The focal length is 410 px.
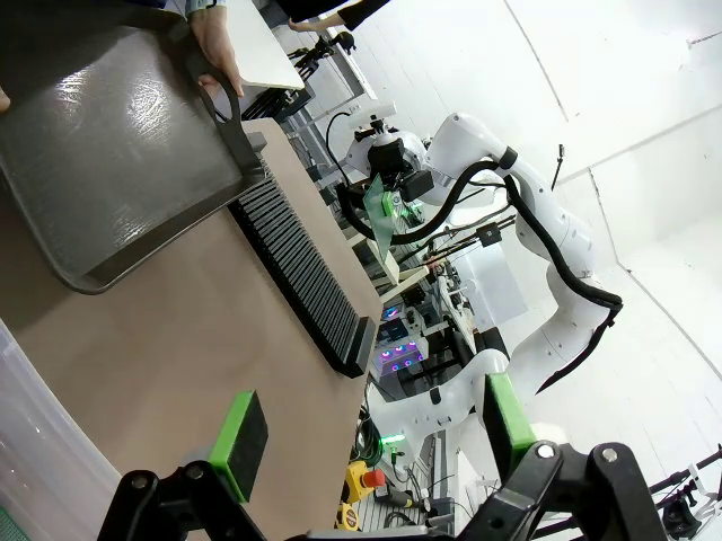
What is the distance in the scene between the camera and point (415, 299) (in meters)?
2.868

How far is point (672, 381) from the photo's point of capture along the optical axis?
2587 millimetres

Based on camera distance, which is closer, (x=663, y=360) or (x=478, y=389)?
(x=478, y=389)

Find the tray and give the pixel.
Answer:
(114, 148)

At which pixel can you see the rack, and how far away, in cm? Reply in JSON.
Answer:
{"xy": [299, 265], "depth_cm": 73.9}

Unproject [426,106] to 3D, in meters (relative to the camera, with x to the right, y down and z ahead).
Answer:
(0.680, -1.743, 3.906)

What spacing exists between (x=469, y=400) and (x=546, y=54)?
3.928 meters

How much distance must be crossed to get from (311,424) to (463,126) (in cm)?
55.9

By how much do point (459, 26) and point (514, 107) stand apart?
1010 mm

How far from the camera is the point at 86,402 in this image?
0.290 meters

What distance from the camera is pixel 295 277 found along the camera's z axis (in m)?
0.708

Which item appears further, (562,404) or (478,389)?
(562,404)

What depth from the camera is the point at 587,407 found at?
9.738 feet

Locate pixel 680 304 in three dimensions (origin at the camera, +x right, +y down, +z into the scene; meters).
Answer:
(3.171, 0.280, 3.163)

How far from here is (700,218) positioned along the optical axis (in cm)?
388.2

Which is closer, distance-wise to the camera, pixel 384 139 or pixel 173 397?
pixel 173 397

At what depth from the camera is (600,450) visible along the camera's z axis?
8.6cm

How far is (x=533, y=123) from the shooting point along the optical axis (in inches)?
150.25

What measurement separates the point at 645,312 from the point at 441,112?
115.51 inches
